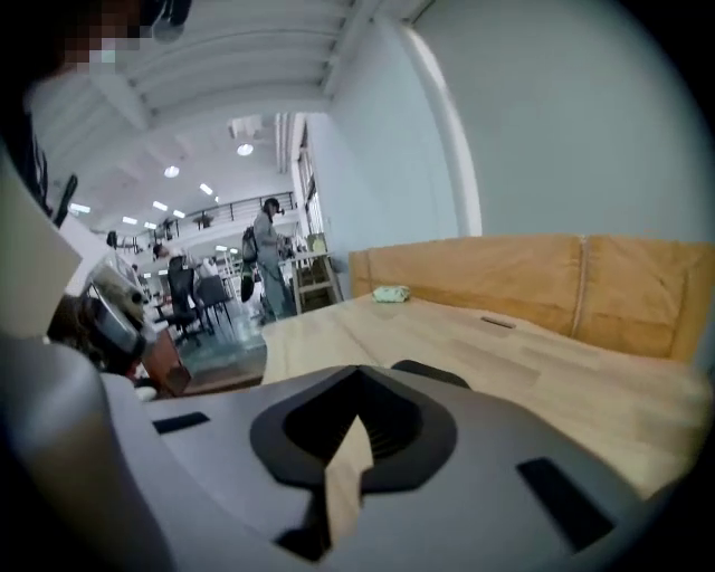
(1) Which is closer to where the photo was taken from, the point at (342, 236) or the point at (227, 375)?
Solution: The point at (227, 375).
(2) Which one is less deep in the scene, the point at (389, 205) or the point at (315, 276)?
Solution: The point at (389, 205).
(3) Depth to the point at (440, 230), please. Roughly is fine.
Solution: Roughly 679 mm.
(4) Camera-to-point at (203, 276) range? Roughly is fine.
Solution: Roughly 1746 mm.
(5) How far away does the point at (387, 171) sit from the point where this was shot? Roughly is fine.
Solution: Roughly 907 mm.
